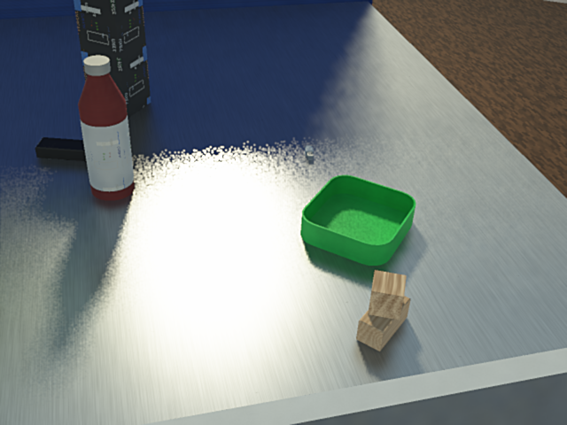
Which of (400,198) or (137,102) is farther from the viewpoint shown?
(137,102)

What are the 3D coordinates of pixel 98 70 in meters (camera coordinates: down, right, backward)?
(-0.170, -0.221, -0.815)

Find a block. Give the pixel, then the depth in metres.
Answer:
(387, 295), 0.693 metres

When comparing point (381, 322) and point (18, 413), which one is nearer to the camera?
point (18, 413)

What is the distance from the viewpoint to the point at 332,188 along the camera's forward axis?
925 millimetres

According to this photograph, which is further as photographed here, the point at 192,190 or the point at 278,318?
the point at 192,190

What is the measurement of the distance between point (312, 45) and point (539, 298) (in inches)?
29.89

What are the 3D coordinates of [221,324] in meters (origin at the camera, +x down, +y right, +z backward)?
(0.120, -0.066, -0.734)

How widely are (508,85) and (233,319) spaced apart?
88.88 inches

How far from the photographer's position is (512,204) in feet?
3.085

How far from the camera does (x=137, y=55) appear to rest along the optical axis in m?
1.067

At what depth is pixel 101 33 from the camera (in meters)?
1.017

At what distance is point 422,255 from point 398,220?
71mm

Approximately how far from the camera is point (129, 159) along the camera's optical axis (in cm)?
89.8

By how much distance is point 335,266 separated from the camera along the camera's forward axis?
0.818m

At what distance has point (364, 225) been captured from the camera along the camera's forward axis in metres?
0.883

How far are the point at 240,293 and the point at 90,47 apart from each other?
49.9 centimetres

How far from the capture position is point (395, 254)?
33.14 inches
